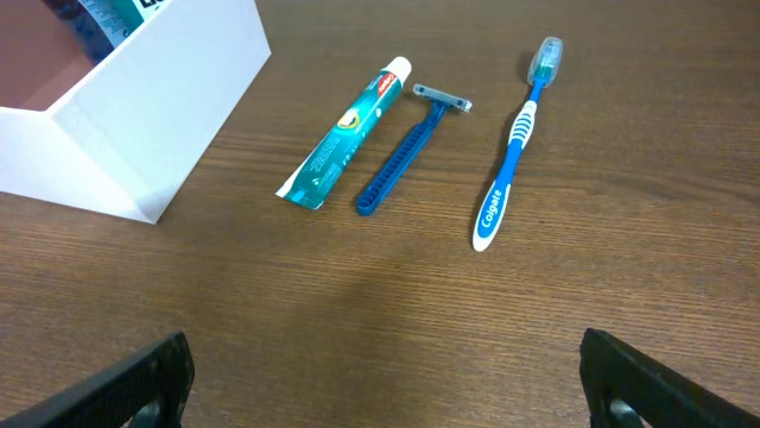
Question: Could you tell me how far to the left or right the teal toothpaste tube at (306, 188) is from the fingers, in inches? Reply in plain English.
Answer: The horizontal offset in the image from the tool tip to the teal toothpaste tube at (306, 188) is 1.8 inches left.

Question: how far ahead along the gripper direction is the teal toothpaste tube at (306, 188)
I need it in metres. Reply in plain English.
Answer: Ignoring sideways offset, the teal toothpaste tube at (306, 188) is ahead of the fingertips along the approach axis by 0.159 metres.

